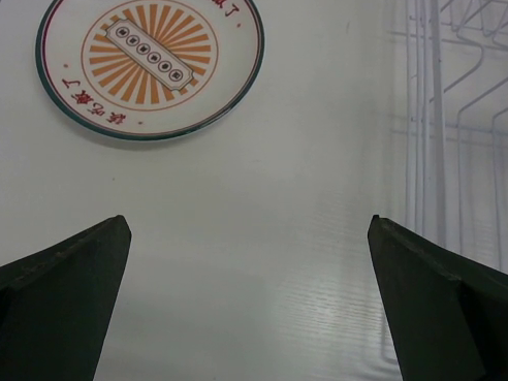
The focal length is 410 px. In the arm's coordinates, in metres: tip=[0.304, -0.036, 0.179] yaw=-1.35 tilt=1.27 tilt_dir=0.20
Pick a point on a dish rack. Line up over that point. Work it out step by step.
Dish rack: at (499, 70)
Spot straight below the gripper: (236, 290)
Gap right in the picture ~ 0.258 m
Gap up in the picture ~ 0.214 m
Picture right, in the arm's axes = (cos(yaw), sin(yaw)) = (cos(-1.35), sin(-1.35)) = (0.219, -0.976)
Picture up, in the arm's axes = (-sin(yaw), cos(yaw)) = (0.976, 0.219)
Move = gap right * picture right + gap up * picture up = 0.258 * (0.219, -0.976) + 0.214 * (0.976, 0.219) = (0.265, -0.205) m
New position = tip + move = (0.304, -0.036) + (0.265, -0.205) = (0.569, -0.241) m
Length of the move = sqrt(0.265**2 + (-0.205)**2) = 0.335 m
Lined up before moving (within 0.02 m)? 0.335 >= 0.02, so no
